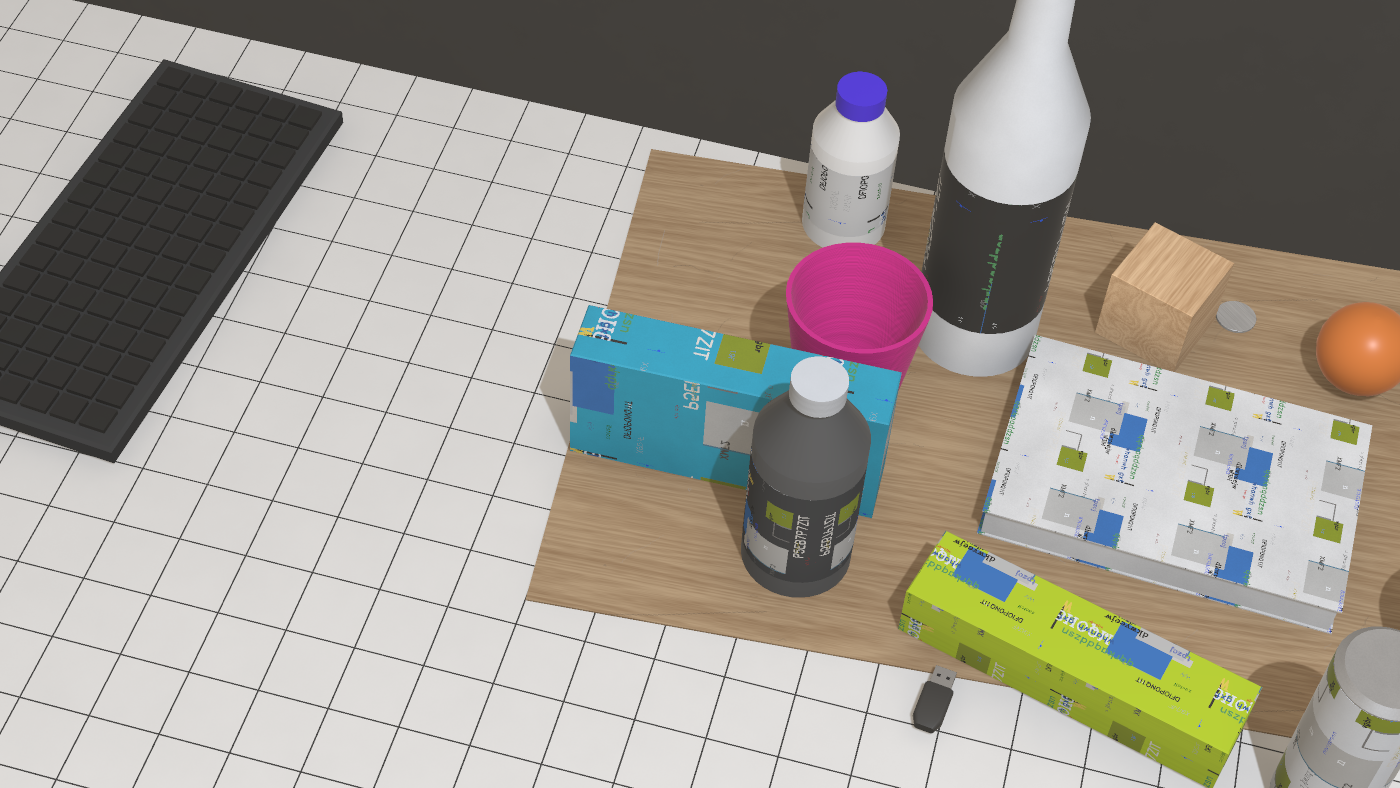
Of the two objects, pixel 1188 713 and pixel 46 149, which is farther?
pixel 46 149

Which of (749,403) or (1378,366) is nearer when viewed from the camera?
(749,403)

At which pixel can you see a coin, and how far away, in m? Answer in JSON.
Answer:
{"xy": [1236, 317], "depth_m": 1.365}

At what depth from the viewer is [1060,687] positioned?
1167mm

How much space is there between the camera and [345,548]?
123.0 cm

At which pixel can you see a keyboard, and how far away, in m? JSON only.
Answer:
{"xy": [146, 251], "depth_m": 1.343}

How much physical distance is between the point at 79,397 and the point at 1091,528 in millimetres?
586

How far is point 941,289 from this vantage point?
128.8cm

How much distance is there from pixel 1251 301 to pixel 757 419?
0.390 m

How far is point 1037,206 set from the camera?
1215 millimetres

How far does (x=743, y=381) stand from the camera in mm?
1203

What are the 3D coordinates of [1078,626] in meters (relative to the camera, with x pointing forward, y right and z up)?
(1.172, 0.202, -0.124)

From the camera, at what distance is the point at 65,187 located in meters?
1.375

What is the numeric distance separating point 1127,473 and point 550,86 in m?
0.815

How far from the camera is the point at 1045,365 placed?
130.7cm

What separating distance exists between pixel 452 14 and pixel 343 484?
2.374ft

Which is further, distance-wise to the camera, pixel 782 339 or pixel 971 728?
pixel 782 339

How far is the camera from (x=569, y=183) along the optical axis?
141.6 centimetres

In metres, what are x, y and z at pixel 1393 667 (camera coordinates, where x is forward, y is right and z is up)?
(1.054, 0.333, -0.131)
